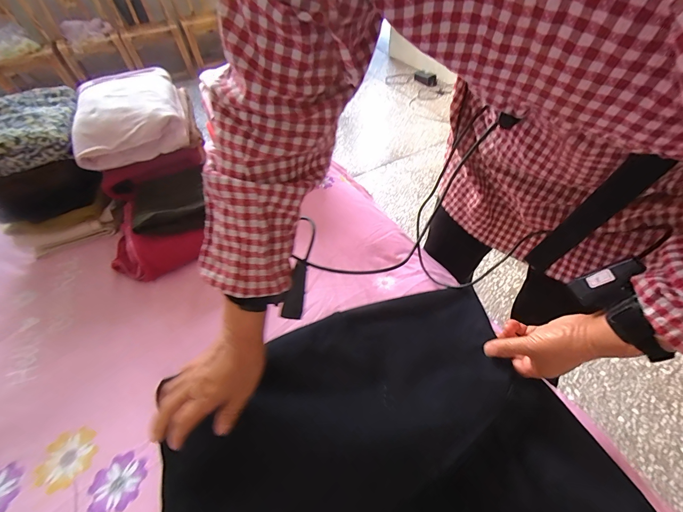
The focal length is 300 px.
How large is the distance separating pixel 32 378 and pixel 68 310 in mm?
112

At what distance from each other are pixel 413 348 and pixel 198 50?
2.719 meters

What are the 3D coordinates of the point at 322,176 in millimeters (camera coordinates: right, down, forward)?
(-22, -89, 340)

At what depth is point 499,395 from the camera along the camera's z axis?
384 millimetres

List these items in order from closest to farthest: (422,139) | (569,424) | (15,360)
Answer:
(569,424) < (15,360) < (422,139)

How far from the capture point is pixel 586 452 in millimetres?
355

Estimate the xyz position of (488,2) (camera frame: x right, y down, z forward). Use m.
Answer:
(0.095, -0.163, 0.196)

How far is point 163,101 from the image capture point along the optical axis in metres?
0.575

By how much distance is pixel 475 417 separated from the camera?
37.2 cm

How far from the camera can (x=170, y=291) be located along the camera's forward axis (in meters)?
0.553

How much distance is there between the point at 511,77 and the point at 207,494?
1.664 feet

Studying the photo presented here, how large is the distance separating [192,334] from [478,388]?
1.442ft

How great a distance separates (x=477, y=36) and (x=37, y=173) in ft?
2.291

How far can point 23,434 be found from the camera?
0.402 meters

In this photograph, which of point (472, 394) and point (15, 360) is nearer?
point (472, 394)

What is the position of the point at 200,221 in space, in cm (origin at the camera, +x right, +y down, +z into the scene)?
(-25.0, -6.2, 54.1)

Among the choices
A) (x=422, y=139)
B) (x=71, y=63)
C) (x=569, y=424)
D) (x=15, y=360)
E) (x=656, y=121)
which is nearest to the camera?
(x=656, y=121)

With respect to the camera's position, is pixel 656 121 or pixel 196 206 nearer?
pixel 656 121

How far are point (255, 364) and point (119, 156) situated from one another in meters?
0.478

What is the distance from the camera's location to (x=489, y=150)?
1.502ft

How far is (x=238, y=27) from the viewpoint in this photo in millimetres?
228

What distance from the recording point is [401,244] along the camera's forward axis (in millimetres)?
597

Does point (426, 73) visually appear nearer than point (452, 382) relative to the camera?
No
